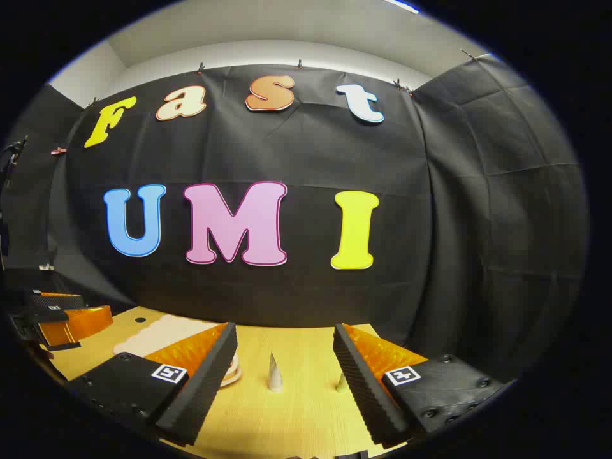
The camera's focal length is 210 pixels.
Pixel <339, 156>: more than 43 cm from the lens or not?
Yep
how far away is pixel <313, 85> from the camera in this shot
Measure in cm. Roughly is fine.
About 70 cm
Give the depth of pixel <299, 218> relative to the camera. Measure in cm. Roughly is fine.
About 68 cm
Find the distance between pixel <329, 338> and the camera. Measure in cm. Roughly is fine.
About 66 cm
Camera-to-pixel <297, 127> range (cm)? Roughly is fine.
About 69 cm
